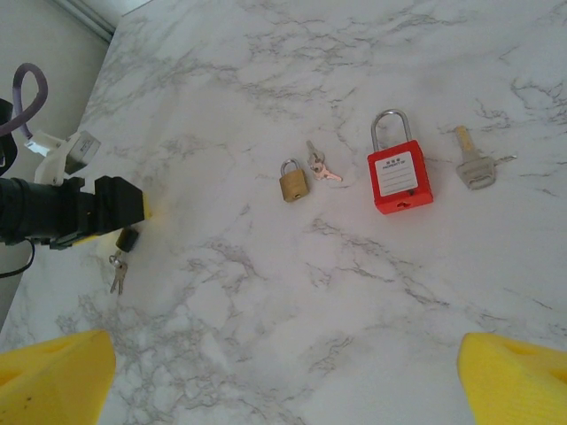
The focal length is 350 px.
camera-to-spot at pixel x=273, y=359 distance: 284 millimeters
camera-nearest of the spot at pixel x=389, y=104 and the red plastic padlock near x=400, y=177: The red plastic padlock near x=400, y=177
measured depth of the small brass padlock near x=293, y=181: 318 millimeters
